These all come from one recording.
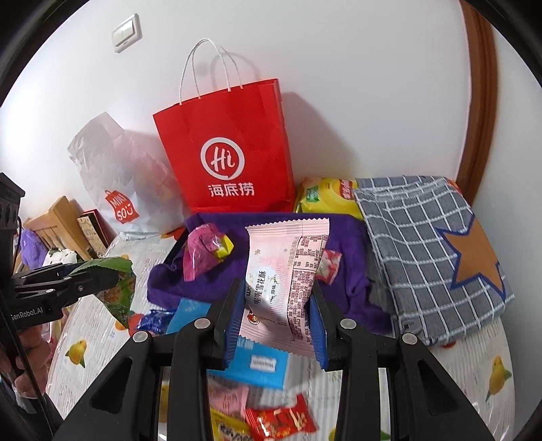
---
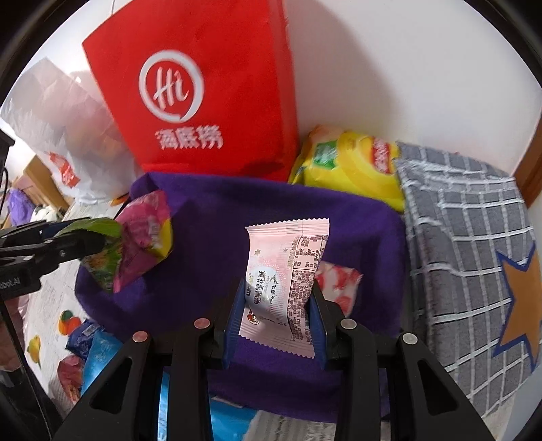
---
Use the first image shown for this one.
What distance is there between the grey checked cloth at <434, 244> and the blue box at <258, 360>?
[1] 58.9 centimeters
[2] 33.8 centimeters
2
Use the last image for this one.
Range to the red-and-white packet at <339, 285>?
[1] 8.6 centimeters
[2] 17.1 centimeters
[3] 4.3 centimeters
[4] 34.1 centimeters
2
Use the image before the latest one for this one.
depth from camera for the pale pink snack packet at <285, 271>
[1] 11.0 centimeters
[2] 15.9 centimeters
1
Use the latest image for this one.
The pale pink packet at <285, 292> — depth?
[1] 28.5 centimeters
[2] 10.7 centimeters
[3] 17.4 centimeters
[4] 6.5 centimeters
2
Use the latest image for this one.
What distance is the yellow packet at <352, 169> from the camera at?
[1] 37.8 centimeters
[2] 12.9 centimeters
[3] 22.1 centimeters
3
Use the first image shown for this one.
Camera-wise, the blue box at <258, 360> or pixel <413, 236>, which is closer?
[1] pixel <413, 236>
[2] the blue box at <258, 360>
2
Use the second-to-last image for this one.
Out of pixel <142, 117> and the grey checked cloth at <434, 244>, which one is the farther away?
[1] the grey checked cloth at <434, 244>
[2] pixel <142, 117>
2
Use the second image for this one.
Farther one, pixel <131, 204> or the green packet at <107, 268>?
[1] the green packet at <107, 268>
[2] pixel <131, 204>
2
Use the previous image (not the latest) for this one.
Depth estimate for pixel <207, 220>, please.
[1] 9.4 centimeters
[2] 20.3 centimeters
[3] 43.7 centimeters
3
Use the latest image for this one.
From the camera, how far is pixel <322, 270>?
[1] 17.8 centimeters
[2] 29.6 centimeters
1
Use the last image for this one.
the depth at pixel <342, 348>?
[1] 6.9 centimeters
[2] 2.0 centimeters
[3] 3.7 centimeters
1
